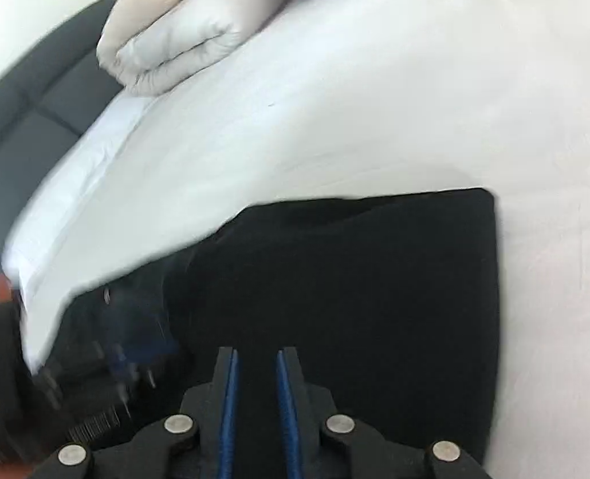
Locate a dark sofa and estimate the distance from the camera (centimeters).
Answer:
(11, 137), 126.1 centimeters

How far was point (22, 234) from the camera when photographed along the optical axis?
44.25 inches

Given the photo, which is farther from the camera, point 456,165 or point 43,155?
point 43,155

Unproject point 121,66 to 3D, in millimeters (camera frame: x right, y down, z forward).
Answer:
(-690, -737, 1212)

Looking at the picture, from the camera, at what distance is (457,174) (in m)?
0.238

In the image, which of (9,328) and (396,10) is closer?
(9,328)

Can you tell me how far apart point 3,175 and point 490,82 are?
1.794 metres

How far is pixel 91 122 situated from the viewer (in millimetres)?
1601

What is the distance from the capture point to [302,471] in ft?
0.220

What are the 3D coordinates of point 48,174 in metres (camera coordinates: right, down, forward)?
(-1.179, -0.345, 1.398)

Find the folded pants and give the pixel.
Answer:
(367,281)

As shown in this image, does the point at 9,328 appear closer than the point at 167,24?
Yes

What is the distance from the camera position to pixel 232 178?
46.3cm

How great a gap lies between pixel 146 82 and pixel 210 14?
1.531ft

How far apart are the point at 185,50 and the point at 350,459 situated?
125.9 centimetres

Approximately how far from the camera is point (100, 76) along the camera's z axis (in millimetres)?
1673

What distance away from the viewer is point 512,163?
0.211m

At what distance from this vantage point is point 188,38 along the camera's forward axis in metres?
0.987

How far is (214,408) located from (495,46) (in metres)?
0.409
